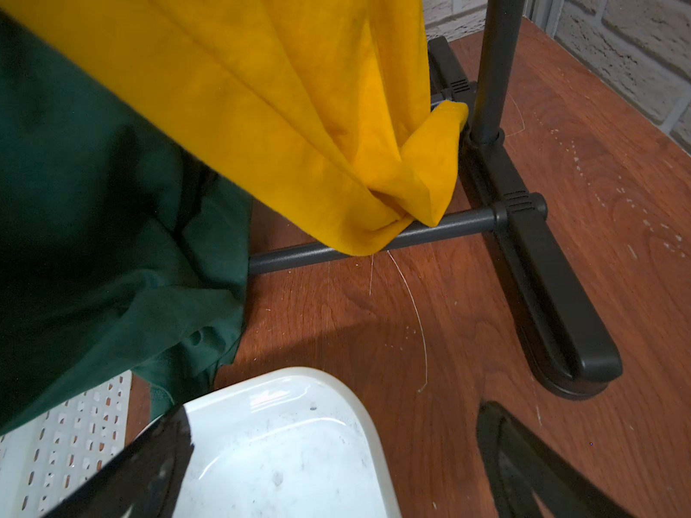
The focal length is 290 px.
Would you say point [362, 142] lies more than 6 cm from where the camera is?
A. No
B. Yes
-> B
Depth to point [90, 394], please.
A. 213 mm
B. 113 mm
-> A
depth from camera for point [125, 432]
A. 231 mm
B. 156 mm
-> A
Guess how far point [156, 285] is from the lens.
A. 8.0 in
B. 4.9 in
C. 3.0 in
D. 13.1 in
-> A
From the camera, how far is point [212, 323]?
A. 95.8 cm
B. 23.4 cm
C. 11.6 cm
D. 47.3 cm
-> B
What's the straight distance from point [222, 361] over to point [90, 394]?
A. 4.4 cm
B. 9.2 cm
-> B
